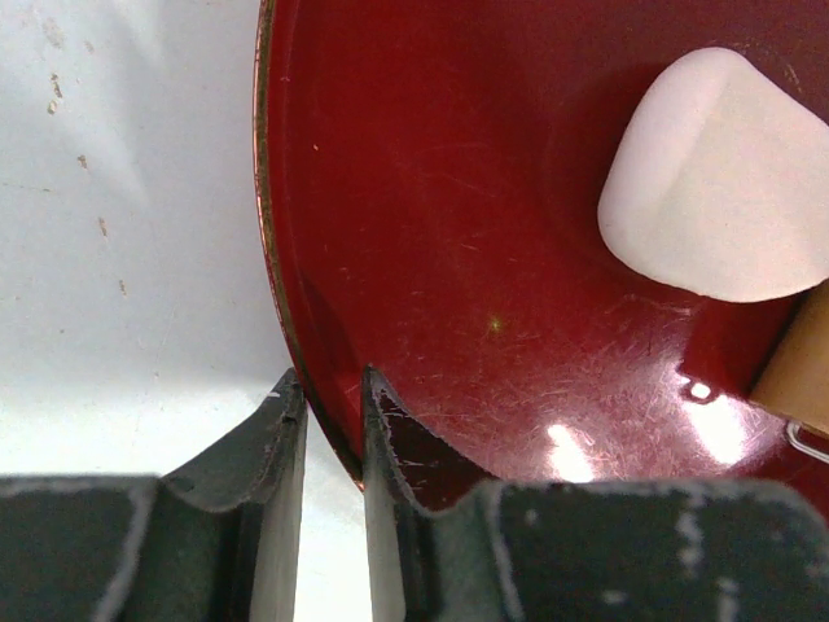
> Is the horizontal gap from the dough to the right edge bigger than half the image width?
no
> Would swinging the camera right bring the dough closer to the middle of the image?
yes
